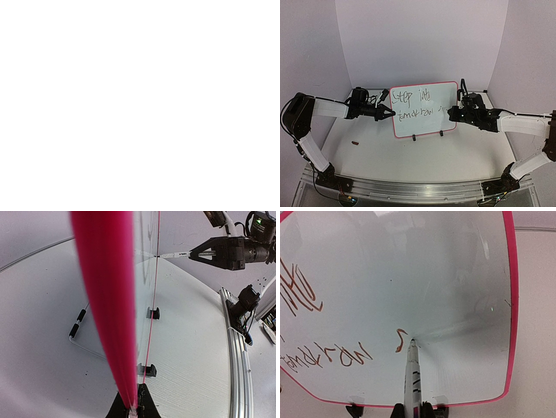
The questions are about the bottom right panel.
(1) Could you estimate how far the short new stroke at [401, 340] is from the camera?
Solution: Looks like 15.2 centimeters.
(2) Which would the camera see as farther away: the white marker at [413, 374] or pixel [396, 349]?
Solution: Pixel [396, 349], I'd say.
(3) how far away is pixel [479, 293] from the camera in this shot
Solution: I'd estimate 11.5 centimeters.
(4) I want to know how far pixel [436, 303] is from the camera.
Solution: The depth is 12.5 centimeters.
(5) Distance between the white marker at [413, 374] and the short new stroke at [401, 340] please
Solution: 4.2 centimeters or so.
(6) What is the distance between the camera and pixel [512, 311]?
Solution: Its depth is about 11.8 centimeters.
